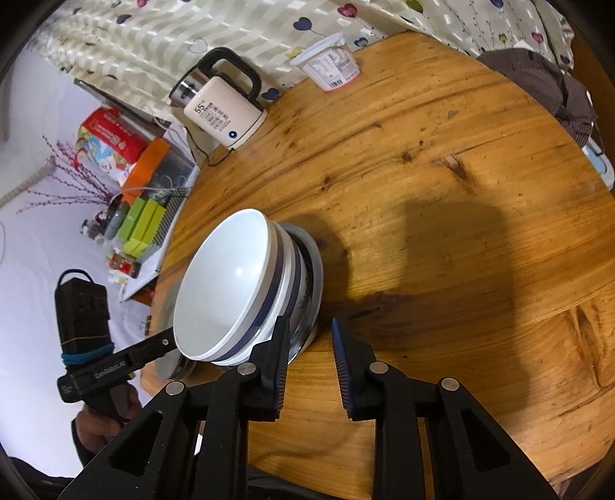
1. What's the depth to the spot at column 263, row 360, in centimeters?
~8.6cm
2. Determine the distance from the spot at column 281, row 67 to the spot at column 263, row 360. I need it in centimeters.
~68.0cm
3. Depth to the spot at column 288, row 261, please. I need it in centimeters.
~13.6cm
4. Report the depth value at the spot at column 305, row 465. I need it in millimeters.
~128mm
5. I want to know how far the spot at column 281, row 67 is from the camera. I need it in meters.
~0.474m
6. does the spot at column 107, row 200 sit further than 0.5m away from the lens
Yes
